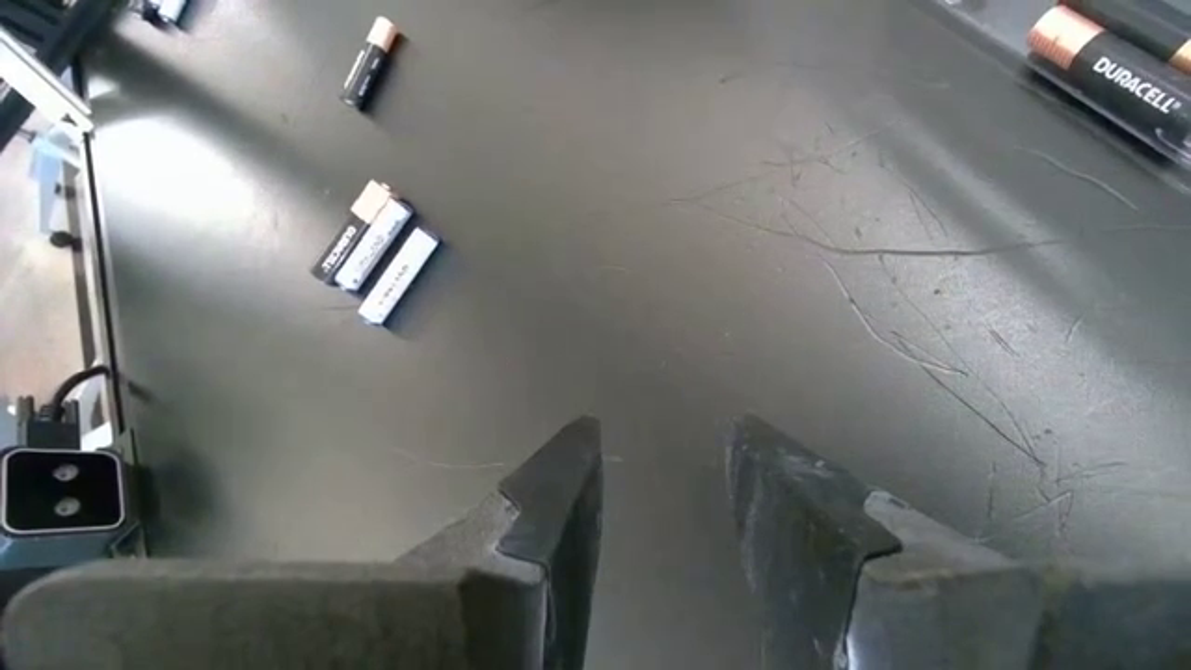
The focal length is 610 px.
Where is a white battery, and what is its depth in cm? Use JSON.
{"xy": [415, 252], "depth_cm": 23.8}
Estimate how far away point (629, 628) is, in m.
0.169
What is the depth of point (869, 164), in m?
0.171
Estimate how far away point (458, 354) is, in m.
0.224
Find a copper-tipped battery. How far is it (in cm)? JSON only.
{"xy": [1136, 86], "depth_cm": 13.7}
